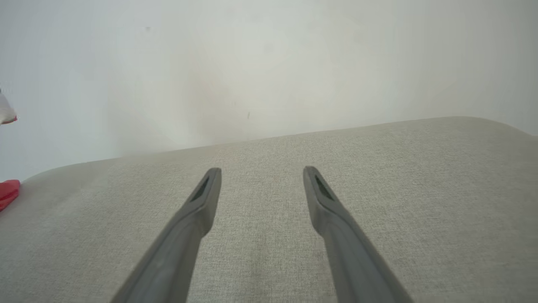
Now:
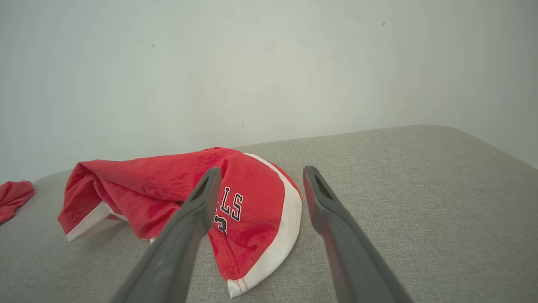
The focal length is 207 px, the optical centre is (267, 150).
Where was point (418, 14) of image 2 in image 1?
out of view
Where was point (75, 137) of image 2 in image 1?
[71, 131]
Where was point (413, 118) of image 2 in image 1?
[443, 108]
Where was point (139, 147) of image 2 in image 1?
[137, 141]
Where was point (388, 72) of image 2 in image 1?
[417, 55]
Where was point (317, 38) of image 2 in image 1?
[335, 15]
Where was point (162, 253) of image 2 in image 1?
on the gripper
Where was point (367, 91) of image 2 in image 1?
[391, 77]
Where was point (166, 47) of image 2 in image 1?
[161, 29]
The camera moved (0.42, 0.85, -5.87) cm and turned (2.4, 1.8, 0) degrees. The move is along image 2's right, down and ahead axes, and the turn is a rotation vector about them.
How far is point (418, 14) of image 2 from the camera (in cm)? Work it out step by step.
In image 1: out of view, so can't triangulate
Estimated depth ≈ 45.0 cm
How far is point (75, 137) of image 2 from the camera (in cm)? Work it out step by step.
In image 1: (71, 131)
Lens distortion: too large to triangulate
Estimated depth ≈ 65.9 cm
